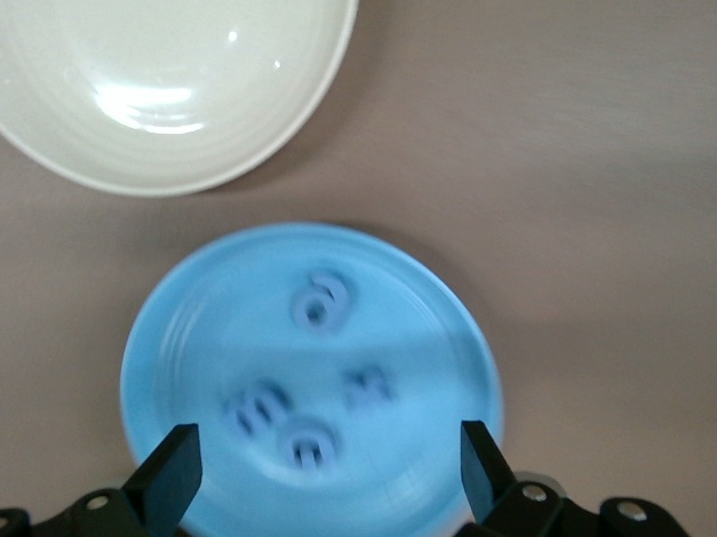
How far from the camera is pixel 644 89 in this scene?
0.212 metres

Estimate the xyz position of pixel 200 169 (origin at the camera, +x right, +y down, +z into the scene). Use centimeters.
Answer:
(-7.6, -4.8, 21.4)

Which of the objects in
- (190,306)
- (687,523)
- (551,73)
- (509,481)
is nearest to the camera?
(509,481)

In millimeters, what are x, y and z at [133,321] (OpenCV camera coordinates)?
(-129, 31, 253)

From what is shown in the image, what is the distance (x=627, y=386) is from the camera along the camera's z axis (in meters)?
0.243

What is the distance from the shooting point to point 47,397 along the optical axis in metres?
0.268

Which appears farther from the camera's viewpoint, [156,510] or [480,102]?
[480,102]

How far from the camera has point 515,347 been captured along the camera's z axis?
242 mm

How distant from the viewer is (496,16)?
8.24 inches

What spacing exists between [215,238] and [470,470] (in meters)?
0.173

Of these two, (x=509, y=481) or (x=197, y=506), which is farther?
(x=197, y=506)

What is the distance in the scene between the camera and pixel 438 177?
226 mm

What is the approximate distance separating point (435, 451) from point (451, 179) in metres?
0.148

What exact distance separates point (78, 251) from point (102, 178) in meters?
0.060

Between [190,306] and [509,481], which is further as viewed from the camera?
[190,306]

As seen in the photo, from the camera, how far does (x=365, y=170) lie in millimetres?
228

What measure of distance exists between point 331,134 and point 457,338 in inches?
4.83

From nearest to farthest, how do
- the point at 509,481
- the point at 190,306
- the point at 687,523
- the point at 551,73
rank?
1. the point at 509,481
2. the point at 551,73
3. the point at 190,306
4. the point at 687,523

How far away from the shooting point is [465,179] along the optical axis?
226mm

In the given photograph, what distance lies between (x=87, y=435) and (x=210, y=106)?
21.3cm

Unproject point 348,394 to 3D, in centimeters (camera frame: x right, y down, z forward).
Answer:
(-0.6, 7.0, 24.7)

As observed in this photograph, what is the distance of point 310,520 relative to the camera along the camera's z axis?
0.257 m

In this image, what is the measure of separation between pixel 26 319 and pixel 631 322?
34.2 cm
